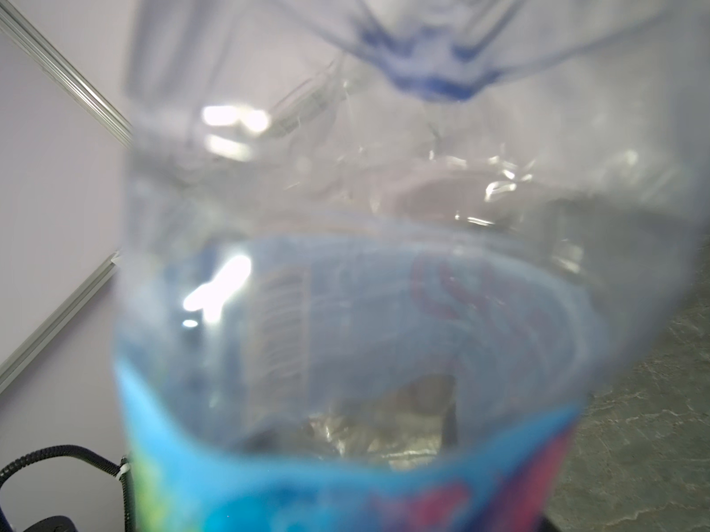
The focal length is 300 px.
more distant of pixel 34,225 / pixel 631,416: pixel 34,225
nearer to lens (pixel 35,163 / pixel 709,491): pixel 709,491
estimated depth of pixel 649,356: 37.4 centimeters
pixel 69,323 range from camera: 65.3 centimeters
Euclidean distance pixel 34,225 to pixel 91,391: 35.1 centimeters
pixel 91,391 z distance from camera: 66.4 centimeters
